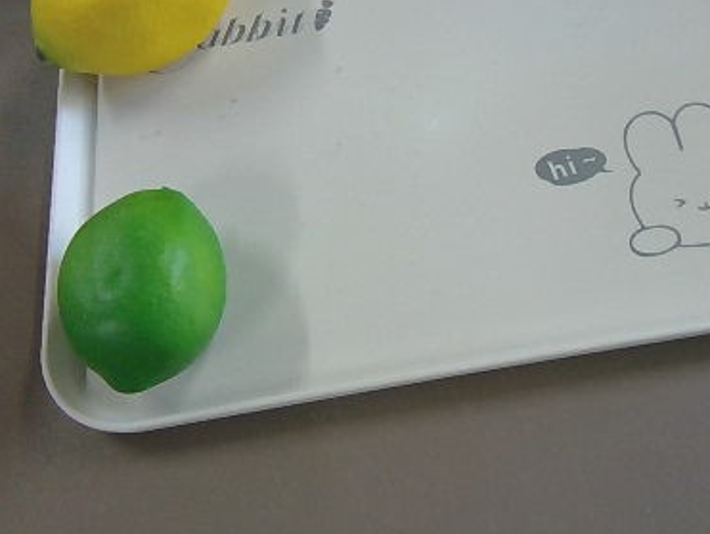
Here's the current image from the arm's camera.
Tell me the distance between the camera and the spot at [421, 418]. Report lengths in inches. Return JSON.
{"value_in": 12.5}

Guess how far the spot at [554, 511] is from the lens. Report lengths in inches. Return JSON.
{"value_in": 11.7}

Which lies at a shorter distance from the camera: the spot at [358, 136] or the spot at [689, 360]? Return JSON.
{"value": "spot at [689, 360]"}

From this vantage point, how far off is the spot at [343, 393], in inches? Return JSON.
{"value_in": 12.6}

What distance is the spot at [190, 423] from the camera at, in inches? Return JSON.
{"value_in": 13.0}

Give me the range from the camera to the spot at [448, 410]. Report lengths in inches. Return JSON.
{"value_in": 12.5}

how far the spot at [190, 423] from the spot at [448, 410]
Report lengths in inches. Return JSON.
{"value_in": 3.6}

